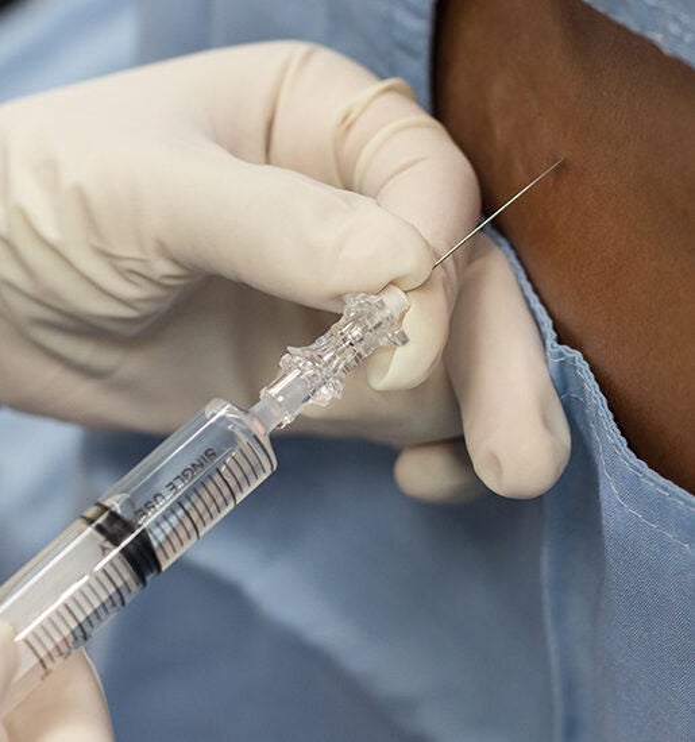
distance camera to the black marking band on plunger at <124, 540>: 27.9 cm
the needle at <495, 213> camera distance: 28.3 cm
the point at <3, 452> depth (from camera): 36.3 cm
depth reading for the point at <162, 38>: 36.5 cm
